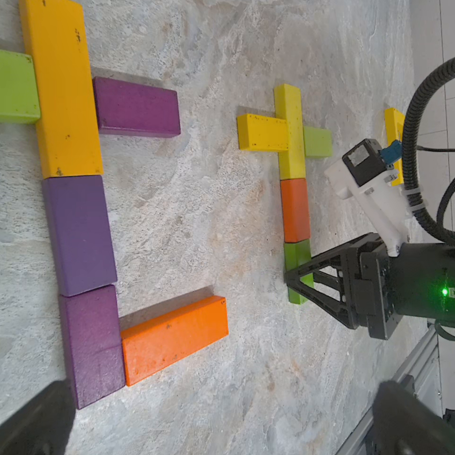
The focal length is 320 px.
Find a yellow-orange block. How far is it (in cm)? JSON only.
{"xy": [51, 15], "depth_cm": 16.5}
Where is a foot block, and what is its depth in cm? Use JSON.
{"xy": [177, 334], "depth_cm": 21.5}
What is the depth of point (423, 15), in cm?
69.1
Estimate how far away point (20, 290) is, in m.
0.163
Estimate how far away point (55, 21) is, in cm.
16.6
